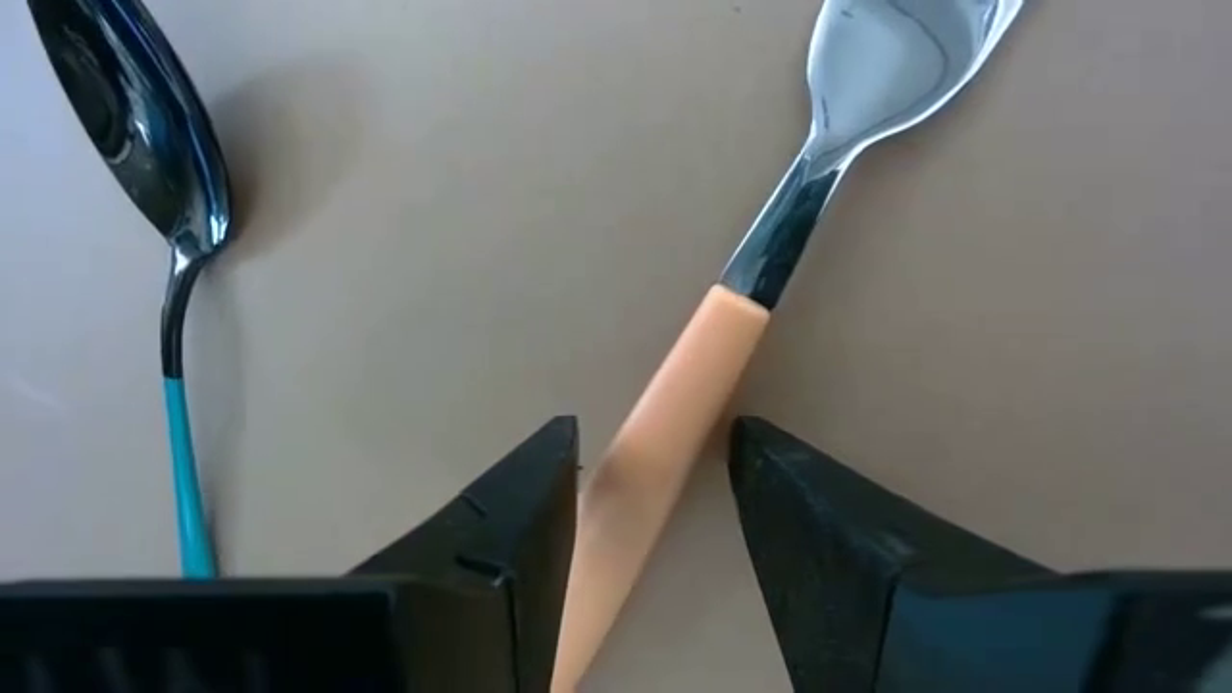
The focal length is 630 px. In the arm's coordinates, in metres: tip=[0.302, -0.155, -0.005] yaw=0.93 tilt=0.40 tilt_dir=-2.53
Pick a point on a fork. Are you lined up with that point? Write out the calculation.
Fork: pixel (665, 414)
Spot straight below the gripper: (676, 452)
Error right in the image: about -0.001 m
Error up in the image: about 0.008 m
Image right, in the arm's axes = (cos(yaw), sin(yaw)) = (cos(0.93), sin(0.93)) = (0.598, 0.802)
Image up, in the arm's axes = (-sin(yaw), cos(yaw)) = (-0.802, 0.598)
Move = error right * image right + error up * image up = -0.001 * (0.598, 0.802) + 0.008 * (-0.802, 0.598) = (-0.007, 0.004) m
Target = tip + move = (0.302, -0.155) + (-0.007, 0.004) = (0.295, -0.151) m
Distance to move = sqrt((-0.007)^2 + 0.004^2) = 0.008 m
Lined up (within 0.02 m)? 0.008 < 0.02, so yes
